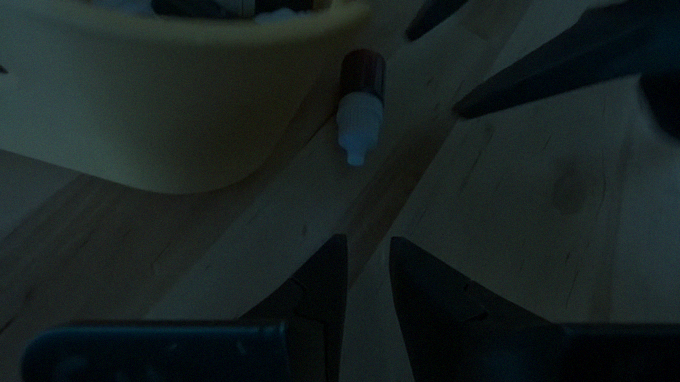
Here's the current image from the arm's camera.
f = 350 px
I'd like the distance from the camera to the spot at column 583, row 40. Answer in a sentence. The camera is 10.5 cm from the spot at column 583, row 40.
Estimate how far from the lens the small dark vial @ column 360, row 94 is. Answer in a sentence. It's about 12.9 cm away.
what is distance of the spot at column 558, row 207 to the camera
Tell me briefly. 16.0 cm, roughly.
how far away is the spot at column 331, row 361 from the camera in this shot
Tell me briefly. Close to 6.6 cm.
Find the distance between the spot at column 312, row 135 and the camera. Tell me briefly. Around 13.4 cm.
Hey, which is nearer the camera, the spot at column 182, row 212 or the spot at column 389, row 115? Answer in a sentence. The spot at column 182, row 212 sits closer.
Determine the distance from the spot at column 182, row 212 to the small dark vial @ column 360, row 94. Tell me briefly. Best guess: 7.5 cm.
